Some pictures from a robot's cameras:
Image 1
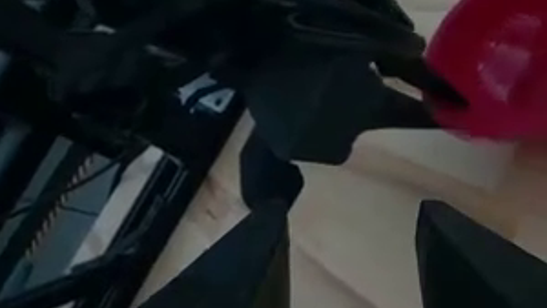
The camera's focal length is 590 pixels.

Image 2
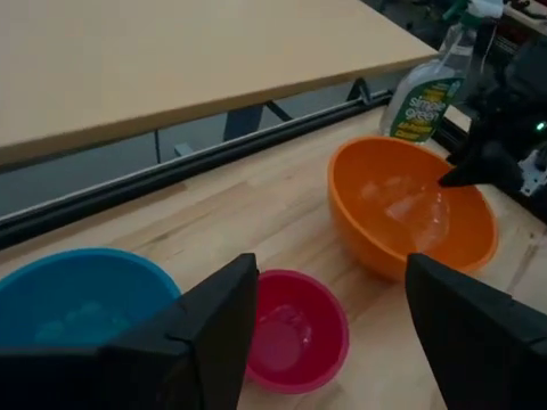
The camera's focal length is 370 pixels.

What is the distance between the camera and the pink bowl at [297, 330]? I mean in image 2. 381 millimeters
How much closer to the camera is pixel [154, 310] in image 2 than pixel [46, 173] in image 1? 650 millimeters
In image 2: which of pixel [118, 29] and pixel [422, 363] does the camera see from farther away pixel [118, 29]
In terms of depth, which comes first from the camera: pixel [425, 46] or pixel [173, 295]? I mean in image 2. pixel [173, 295]
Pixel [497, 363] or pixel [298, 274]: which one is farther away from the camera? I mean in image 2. pixel [298, 274]
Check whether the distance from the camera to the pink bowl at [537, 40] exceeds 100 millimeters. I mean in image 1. yes
